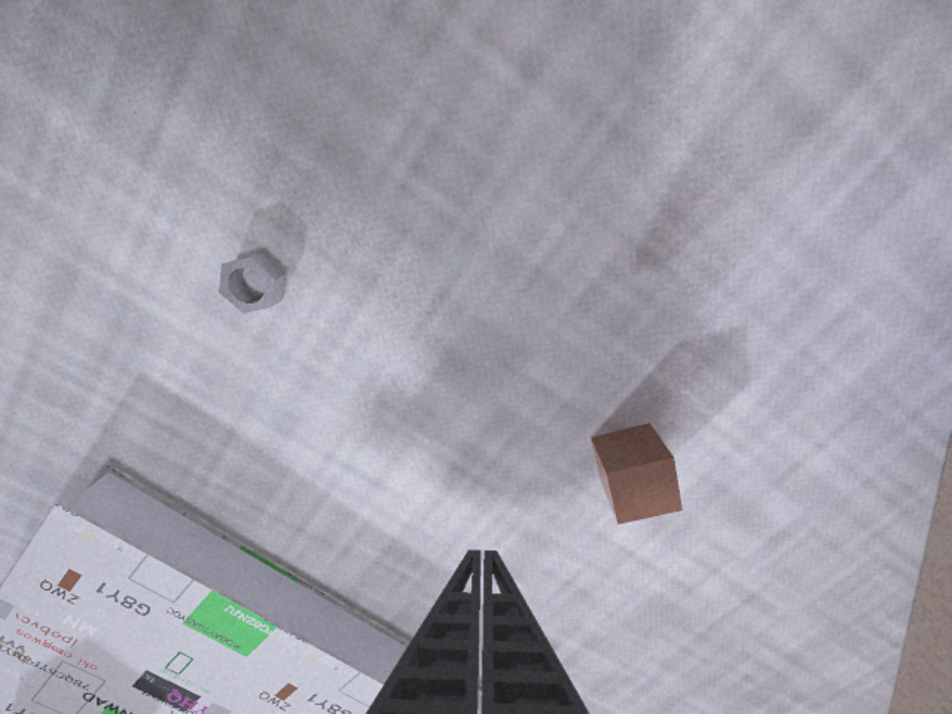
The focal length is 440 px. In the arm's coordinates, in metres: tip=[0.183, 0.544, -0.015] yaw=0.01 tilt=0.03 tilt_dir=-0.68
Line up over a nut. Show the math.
Nut: pixel (238, 289)
Spot straight below the gripper: (481, 465)
Gap right in the image ≈ -0.062 m
Gap up in the image ≈ 0.056 m
Image right, in the arm's axes = (cos(yaw), sin(yaw)) = (cos(0.01), sin(0.01)) = (1.000, 0.010)
Image up, in the arm's axes = (-sin(yaw), cos(yaw)) = (-0.010, 1.000)
Move = gap right × image right + gap up × image up = -0.062 × (1.000, 0.010) + 0.056 × (-0.010, 1.000) = (-0.063, 0.055) m
Goal = tip + move = (0.183, 0.544) + (-0.063, 0.055) = (0.120, 0.599) m
Distance to move = √((-0.063)² + 0.055²) = 0.084 m
Lined up to begin with (within 0.02 m)? 0.084 ≥ 0.02, so no
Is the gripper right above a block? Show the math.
Block: pixel (637, 473)
Spot straight below the gripper: (481, 465)
Gap right in the image ≈ 0.040 m
Gap up in the image ≈ 0.011 m
Image right, in the arm's axes = (cos(yaw), sin(yaw)) = (cos(0.01), sin(0.01)) = (1.000, 0.010)
Image up, in the arm's axes = (-sin(yaw), cos(yaw)) = (-0.010, 1.000)
Move = gap right × image right + gap up × image up = 0.040 × (1.000, 0.010) + 0.011 × (-0.010, 1.000) = (0.040, 0.011) m
Goal = tip + move = (0.183, 0.544) + (0.040, 0.011) = (0.223, 0.555) m
Distance to move = √(0.040² + 0.011²) = 0.041 m
Lined up (within 0.02 m)? 0.041 ≥ 0.02, so no
